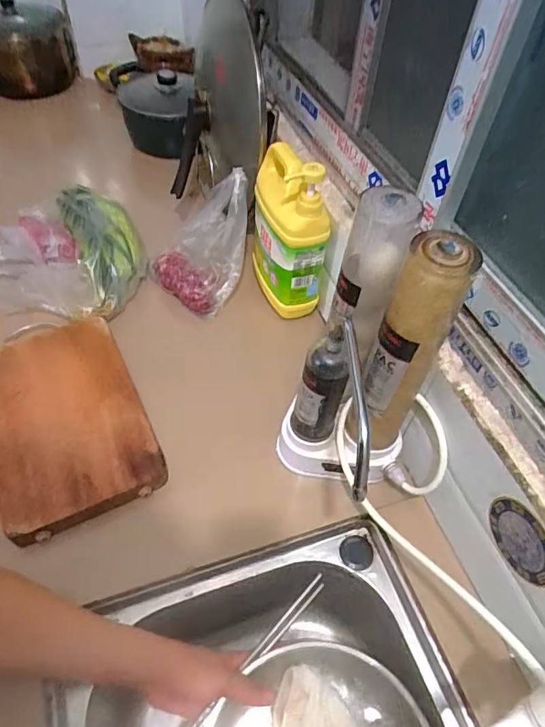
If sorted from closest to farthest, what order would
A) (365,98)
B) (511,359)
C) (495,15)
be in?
(495,15) → (511,359) → (365,98)

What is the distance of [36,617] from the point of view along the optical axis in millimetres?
397

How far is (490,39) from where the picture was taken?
37.1 cm

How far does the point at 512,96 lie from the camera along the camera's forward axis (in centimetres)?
39.7

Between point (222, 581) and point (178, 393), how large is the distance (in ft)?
2.194

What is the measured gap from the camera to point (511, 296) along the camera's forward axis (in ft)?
1.470

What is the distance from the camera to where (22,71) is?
107.9cm

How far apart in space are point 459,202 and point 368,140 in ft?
0.863

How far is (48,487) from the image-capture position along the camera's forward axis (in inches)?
20.87

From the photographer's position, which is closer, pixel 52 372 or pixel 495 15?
pixel 495 15

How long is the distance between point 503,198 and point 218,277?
41.4 cm

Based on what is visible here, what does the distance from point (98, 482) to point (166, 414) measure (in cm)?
64.1

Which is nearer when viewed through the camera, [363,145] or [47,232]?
[363,145]

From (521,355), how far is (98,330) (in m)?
0.528

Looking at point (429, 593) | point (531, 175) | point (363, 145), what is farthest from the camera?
point (363, 145)

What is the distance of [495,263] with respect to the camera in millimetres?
457

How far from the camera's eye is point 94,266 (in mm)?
745

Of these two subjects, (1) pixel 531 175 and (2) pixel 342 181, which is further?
(2) pixel 342 181

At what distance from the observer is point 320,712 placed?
0.463m

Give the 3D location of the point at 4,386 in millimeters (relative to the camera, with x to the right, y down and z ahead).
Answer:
(-345, 30, 618)

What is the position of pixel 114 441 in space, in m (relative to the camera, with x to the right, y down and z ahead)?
(-0.189, 0.094, 0.574)

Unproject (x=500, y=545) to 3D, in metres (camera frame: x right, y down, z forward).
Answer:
(0.221, 0.176, 0.465)

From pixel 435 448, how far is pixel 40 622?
408 millimetres
